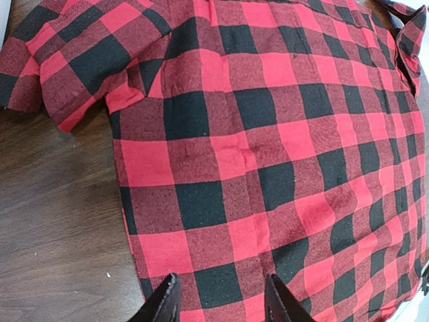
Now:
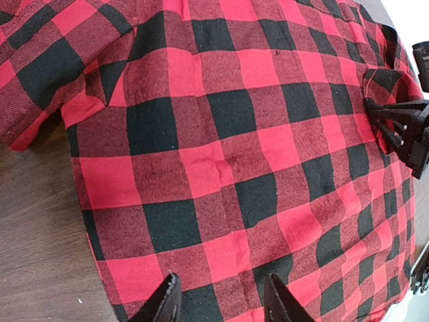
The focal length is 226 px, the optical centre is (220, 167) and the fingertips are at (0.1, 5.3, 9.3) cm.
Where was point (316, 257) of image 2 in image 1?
[330, 244]
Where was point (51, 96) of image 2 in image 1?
[100, 83]
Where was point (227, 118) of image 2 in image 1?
[251, 112]
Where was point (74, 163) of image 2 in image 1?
[116, 144]
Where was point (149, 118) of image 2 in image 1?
[184, 108]
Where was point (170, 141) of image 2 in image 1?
[202, 128]
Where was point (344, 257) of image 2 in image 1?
[357, 247]
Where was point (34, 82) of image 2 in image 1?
[85, 70]
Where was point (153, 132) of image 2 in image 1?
[188, 120]
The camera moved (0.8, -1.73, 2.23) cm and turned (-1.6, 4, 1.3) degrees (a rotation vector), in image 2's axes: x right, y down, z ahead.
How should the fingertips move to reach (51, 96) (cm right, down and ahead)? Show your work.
Match in image 1: (100, 83)
Lens distortion: too large to triangulate
Estimated depth ≈ 10.8 cm
Right of the camera ≈ -10.4 cm
Down from the camera ≈ -4.4 cm
From the fingertips = (right, down, depth) - fingertips = (-10.4, -4.4, 10.8) - (0.1, 5.3, 9.3) = (-10.5, -9.7, 1.5) cm
Between the fingers? no
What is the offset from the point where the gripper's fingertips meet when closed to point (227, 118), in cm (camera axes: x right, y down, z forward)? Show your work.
Match in image 1: (251, 112)
Lens distortion: small
With the camera's turn undone = (251, 112) rotated by (1.6, -4, -1.3) degrees = (234, 105)
Shift in y = 105 - 118 = -13 px
Pixels from centre = 105 - 167 = -62 px
Depth = (focal length × move down - pixels from centre × move ahead) / shift = (226 × (-1.73) - (-62) × 2.23) / (-13) = (-390.98 - (-138.26)) / (-13) = -252.72 / (-13) = 19.4 cm
Right of the camera = (x - centre x) × depth / focal length = (227 - 220) × 19.4 / 226 = 0.6 cm
Down from the camera = (y - centre y) × depth / focal length = (118 - 167) × 19.4 / 226 = -4.2 cm
From the fingertips = (right, down, depth) - fingertips = (0.6, -4.2, 19.4) - (0.1, 5.3, 9.3) = (0.5, -9.5, 10.1) cm
Between the fingers? no
